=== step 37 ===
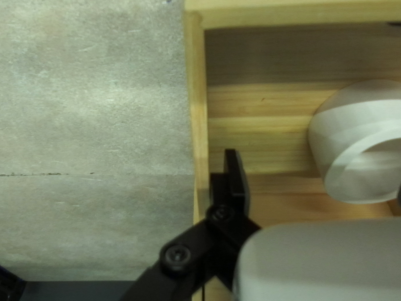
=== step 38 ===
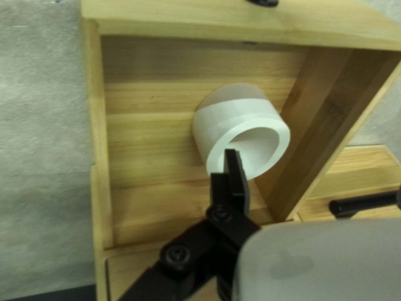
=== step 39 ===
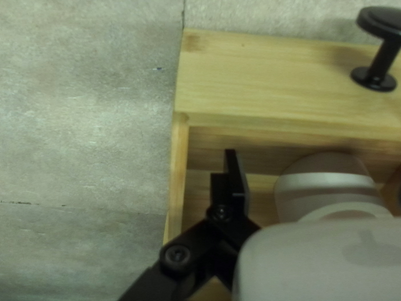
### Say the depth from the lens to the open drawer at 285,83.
112mm.

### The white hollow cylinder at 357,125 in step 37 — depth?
156mm.

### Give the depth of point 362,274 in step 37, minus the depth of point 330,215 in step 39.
-98mm.

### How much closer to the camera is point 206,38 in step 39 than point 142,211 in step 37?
173mm.

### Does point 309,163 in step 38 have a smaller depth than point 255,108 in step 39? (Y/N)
N.

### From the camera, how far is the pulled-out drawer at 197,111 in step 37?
104mm.

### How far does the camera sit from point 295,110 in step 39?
100mm.

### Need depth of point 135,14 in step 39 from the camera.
139mm.

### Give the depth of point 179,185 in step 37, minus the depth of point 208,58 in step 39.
148mm.

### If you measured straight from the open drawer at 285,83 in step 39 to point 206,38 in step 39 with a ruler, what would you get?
46mm.

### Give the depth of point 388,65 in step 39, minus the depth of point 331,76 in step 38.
-81mm.

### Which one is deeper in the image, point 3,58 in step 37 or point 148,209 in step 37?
Point 148,209 in step 37.

